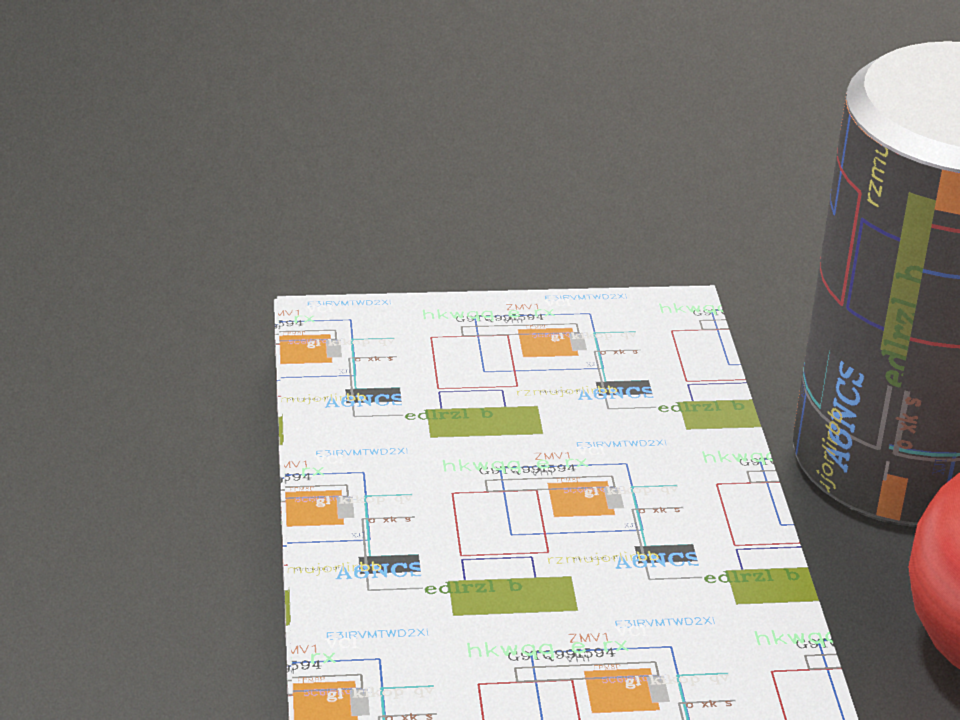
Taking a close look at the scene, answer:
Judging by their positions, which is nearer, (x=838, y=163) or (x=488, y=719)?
(x=488, y=719)

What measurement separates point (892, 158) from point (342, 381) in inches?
6.76

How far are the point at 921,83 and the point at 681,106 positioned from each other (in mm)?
240

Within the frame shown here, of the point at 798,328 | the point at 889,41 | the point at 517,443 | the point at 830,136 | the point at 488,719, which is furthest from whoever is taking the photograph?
the point at 889,41

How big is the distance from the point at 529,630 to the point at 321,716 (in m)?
0.059

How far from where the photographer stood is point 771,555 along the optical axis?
0.558m

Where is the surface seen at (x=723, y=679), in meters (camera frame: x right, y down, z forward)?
(0.059, 0.078, 0.520)

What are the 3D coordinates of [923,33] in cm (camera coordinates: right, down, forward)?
(17.6, -12.9, 84.5)

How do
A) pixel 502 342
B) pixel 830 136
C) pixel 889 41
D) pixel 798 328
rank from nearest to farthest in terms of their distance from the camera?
1. pixel 502 342
2. pixel 798 328
3. pixel 830 136
4. pixel 889 41

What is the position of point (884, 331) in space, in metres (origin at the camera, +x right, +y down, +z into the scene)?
(0.107, -0.008, 0.563)

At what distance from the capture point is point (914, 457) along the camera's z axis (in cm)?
58.1

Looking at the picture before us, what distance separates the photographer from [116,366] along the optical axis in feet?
2.122

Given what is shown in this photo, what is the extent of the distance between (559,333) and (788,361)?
77 mm

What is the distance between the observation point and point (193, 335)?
0.661m

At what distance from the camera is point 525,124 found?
30.51 inches

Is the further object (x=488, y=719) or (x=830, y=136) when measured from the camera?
(x=830, y=136)

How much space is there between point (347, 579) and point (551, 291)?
14.5 cm

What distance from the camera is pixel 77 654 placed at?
0.547 meters

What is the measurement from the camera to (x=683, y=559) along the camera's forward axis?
55.5 cm

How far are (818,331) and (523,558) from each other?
10.7 centimetres

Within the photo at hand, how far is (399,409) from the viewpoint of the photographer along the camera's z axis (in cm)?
60.3

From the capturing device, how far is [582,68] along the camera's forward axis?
0.811 meters
